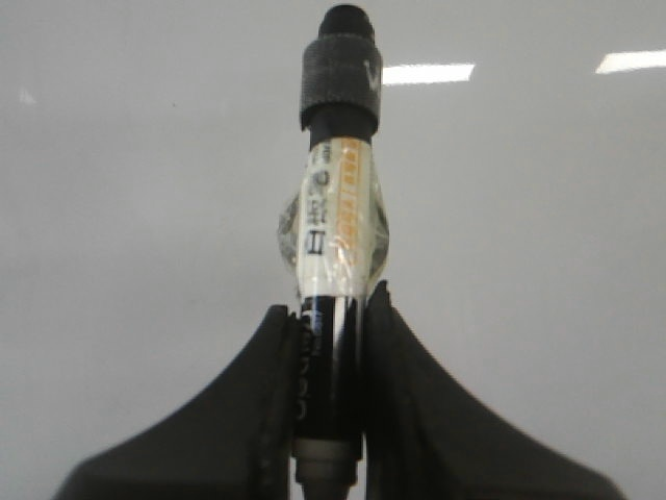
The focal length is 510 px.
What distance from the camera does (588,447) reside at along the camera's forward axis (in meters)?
0.32

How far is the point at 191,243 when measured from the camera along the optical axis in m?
0.26

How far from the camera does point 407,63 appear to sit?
10.08 inches

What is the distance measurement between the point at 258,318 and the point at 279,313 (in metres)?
0.17

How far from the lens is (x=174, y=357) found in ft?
0.90

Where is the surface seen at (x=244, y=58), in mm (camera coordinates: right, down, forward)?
(-43, -81, 246)

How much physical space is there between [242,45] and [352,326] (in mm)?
178

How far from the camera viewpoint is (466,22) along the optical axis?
256mm

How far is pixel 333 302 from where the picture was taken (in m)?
0.11

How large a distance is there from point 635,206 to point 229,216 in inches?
8.77

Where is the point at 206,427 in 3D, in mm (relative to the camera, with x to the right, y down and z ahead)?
(-17, 27, 68)

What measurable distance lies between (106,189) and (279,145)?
0.09m

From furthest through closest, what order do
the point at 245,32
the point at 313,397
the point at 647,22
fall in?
the point at 647,22
the point at 245,32
the point at 313,397

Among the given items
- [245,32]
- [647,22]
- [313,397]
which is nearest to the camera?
[313,397]

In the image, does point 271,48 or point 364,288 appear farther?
point 271,48

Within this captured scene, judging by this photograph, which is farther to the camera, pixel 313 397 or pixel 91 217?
pixel 91 217

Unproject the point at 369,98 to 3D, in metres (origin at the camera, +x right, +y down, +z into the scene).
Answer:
(0.009, -0.032, 0.128)

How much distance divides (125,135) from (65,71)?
0.125ft

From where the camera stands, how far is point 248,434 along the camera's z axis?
6.5cm

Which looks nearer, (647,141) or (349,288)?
(349,288)

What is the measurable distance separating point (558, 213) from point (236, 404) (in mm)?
251

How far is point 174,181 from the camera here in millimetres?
255

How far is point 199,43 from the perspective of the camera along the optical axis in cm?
24.3
